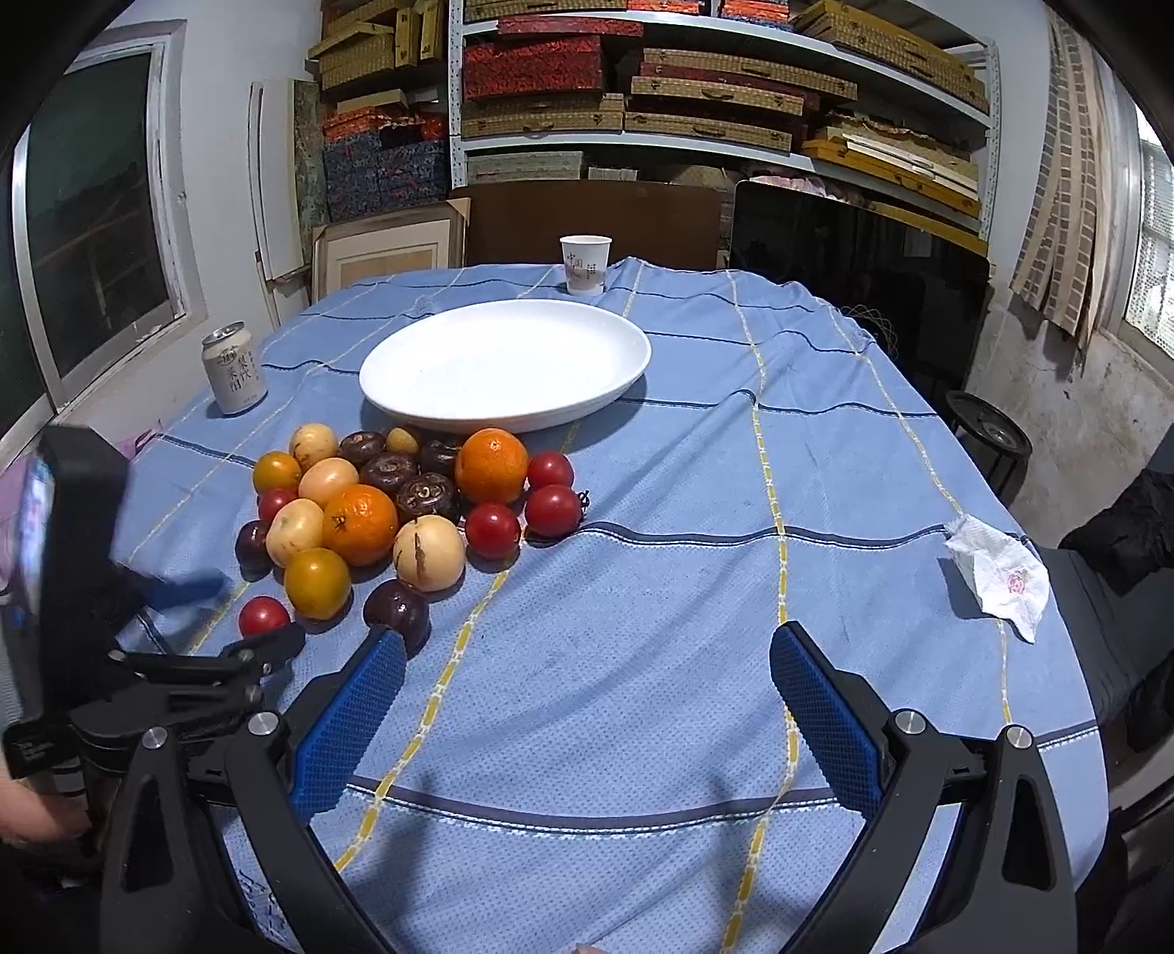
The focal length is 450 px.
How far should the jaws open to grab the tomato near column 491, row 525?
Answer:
I'd estimate 2.9cm.
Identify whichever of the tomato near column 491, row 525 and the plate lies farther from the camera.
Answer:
The plate is deeper.
